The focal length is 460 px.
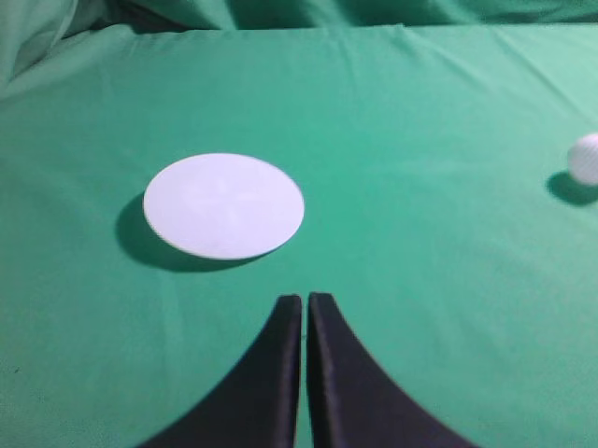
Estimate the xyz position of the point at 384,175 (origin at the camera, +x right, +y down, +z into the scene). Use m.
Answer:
(0.072, -0.028, 0.388)

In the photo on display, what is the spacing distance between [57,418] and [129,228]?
0.14m

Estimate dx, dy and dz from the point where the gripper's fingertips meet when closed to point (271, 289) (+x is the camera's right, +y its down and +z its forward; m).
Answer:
(-0.020, 0.020, 0.169)

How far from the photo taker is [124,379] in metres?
0.24

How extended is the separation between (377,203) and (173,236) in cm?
15.5

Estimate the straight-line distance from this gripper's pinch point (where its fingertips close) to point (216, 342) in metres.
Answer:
0.15

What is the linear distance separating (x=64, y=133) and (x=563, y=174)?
443 mm

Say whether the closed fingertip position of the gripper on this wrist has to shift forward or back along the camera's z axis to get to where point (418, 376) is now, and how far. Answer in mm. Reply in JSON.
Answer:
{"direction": "forward", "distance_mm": 126}

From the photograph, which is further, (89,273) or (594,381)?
(89,273)

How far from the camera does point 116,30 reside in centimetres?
62.8

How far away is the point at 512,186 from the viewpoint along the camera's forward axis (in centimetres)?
37.7

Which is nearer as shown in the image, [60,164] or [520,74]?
[60,164]

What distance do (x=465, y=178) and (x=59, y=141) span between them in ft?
1.18

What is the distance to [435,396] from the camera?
23.8cm

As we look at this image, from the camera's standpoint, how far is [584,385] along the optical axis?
0.24m

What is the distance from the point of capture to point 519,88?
515 millimetres

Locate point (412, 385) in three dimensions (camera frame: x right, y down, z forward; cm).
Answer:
(5.9, 9.3, 24.2)

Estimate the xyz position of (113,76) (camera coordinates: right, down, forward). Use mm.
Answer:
(-212, -151, 528)

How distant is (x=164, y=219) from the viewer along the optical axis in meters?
0.32

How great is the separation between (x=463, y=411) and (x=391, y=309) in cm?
6.8

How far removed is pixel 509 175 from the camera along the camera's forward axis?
0.39 m

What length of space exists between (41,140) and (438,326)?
369 mm

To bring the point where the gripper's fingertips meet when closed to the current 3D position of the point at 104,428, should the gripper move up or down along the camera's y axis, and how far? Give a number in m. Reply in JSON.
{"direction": "down", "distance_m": 0.074}

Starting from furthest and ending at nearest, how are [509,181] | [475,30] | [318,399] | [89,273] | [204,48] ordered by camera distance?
[475,30]
[204,48]
[509,181]
[89,273]
[318,399]

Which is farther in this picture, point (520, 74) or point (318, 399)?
point (520, 74)

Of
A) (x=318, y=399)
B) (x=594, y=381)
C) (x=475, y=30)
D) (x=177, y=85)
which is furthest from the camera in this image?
(x=475, y=30)

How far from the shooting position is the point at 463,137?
0.43 m
